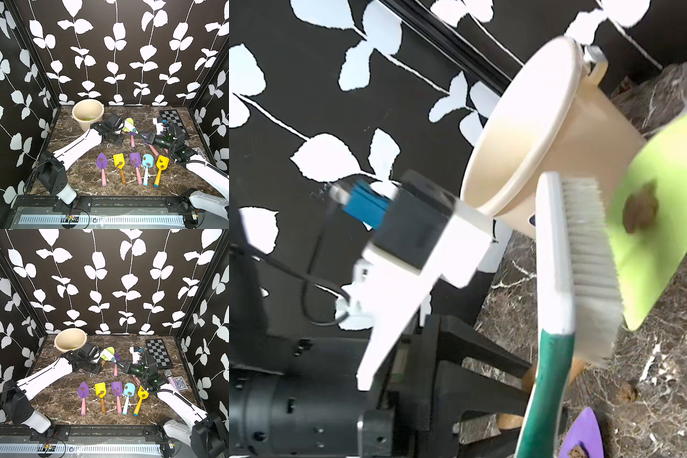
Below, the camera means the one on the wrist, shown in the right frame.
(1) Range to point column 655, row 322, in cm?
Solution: 35.6 cm
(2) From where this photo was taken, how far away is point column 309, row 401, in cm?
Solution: 18.9 cm
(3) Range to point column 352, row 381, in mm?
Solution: 196 mm
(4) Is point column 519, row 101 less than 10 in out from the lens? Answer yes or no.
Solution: No
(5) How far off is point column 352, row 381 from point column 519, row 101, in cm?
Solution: 40.8 cm
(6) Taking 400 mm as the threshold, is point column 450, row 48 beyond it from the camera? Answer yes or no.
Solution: Yes
